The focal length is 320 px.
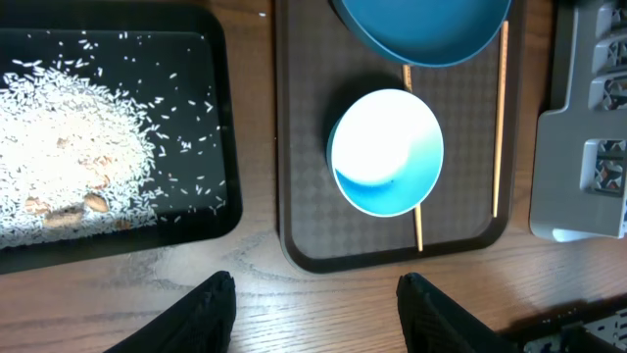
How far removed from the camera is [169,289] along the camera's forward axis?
30.0 cm

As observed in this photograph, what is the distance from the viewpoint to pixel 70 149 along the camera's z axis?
257 millimetres

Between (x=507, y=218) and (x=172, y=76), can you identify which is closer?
(x=172, y=76)

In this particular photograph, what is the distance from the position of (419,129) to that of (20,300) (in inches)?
15.35

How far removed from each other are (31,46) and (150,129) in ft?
0.331

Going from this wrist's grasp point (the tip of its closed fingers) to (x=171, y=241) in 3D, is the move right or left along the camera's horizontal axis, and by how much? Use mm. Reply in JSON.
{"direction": "left", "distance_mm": 125}

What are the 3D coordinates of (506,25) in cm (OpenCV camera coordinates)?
(23.2, -18.4, 38.3)

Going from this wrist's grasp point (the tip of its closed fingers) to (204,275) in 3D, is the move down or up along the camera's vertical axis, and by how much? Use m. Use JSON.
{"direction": "down", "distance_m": 0.061}

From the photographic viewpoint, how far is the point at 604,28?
0.354m

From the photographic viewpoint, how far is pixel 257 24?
29.5 centimetres

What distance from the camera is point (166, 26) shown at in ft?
0.871

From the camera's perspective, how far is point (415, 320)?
0.264 ft

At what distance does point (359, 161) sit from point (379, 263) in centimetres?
11.9

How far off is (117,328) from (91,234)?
3.64 inches

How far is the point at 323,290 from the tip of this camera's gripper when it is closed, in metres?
0.272

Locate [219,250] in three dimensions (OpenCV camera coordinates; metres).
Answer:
(-0.094, 0.071, 0.310)

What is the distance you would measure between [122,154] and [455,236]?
37.5 cm

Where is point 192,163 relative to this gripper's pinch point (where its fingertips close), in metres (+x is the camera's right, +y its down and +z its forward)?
(-0.112, -0.047, 0.195)

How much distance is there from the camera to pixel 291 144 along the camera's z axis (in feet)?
1.043

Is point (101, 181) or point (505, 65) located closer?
point (101, 181)

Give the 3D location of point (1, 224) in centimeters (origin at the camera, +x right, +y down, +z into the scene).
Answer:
(-24.9, 3.7, 24.9)

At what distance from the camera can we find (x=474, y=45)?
1.027 ft

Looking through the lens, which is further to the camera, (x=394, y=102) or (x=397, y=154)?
(x=397, y=154)

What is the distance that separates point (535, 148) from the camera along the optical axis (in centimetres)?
42.7

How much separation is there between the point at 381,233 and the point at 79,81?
1.051 ft
